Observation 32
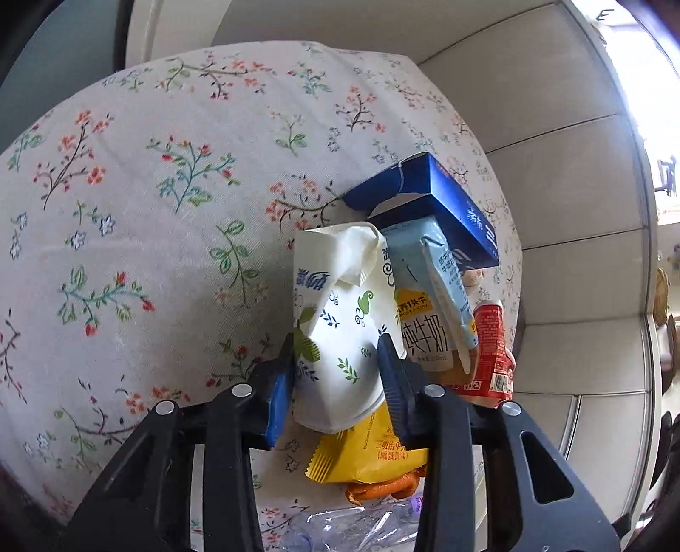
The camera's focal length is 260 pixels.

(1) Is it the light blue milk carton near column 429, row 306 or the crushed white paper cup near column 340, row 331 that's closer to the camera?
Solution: The crushed white paper cup, by the look of it.
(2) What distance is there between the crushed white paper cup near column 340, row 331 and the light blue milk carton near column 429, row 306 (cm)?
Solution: Straight line: 7.1 cm.
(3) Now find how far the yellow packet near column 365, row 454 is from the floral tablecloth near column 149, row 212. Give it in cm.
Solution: I'd say 17.1 cm.
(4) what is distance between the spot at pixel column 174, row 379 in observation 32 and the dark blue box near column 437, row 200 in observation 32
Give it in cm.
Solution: Looks like 16.7 cm.
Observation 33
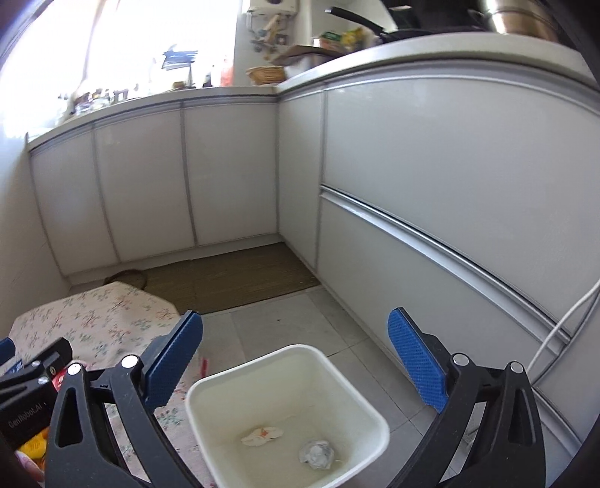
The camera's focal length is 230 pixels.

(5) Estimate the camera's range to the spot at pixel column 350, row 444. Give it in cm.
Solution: The depth is 29.0 cm.
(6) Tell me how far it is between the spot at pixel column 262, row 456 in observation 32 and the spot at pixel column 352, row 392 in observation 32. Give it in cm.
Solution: Around 7.6 cm.
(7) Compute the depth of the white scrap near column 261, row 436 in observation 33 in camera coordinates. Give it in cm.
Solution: Approximately 37.1 cm.
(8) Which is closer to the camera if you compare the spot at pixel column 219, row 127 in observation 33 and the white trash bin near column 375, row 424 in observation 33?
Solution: The white trash bin near column 375, row 424 in observation 33 is nearer the lens.
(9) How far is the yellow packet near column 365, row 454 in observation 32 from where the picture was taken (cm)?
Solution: 12.3 cm, roughly.
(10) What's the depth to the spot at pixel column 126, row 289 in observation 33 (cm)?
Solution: About 46.3 cm.
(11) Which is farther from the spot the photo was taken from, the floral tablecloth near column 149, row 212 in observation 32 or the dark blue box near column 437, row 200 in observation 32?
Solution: That's the dark blue box.
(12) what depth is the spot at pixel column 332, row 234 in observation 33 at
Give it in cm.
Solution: Estimated at 68.0 cm.
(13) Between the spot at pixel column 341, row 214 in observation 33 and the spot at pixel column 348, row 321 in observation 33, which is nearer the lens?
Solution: The spot at pixel column 341, row 214 in observation 33 is nearer.
